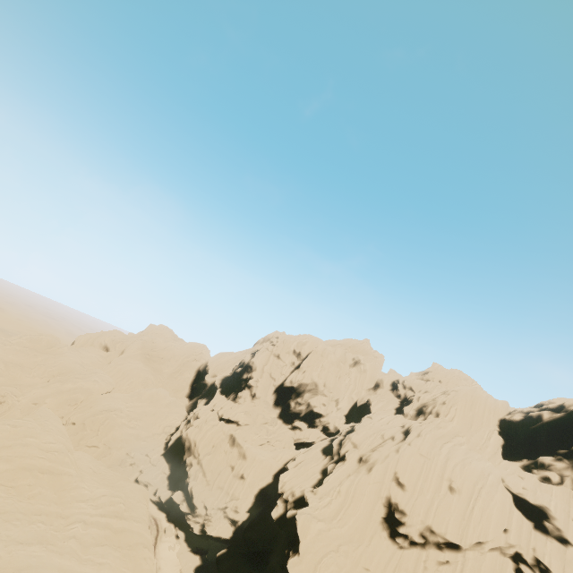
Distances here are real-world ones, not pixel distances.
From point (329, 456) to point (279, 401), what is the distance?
15.6 metres

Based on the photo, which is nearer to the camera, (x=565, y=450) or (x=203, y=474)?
(x=565, y=450)

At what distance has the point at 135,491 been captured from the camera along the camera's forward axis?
39.5 metres

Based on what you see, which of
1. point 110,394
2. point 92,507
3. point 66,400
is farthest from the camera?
point 110,394

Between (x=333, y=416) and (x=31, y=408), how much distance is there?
5913 centimetres

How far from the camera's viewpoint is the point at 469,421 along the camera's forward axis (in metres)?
45.4

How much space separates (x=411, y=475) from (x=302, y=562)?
16127 millimetres

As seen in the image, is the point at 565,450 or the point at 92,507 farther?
the point at 565,450

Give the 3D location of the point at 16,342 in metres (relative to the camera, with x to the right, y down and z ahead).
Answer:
(-58.71, 12.17, 62.31)

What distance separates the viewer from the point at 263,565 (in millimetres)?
37781

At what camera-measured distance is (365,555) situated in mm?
32375

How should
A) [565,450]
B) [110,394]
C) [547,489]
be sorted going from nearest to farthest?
[547,489], [565,450], [110,394]

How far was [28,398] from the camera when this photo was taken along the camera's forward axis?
54.8 meters

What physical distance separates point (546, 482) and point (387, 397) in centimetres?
2684

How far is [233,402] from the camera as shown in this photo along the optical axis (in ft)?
192

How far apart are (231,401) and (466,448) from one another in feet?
135

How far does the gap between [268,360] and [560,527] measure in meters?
45.2

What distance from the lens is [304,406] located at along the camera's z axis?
59.3 meters

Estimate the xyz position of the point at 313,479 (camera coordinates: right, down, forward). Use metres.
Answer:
(4.02, 28.43, 42.22)

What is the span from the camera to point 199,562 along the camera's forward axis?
45344 millimetres

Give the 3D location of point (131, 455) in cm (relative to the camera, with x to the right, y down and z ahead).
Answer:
(-3002, 3262, 5538)

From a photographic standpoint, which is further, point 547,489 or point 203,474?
point 203,474

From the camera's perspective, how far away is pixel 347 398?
6494 cm
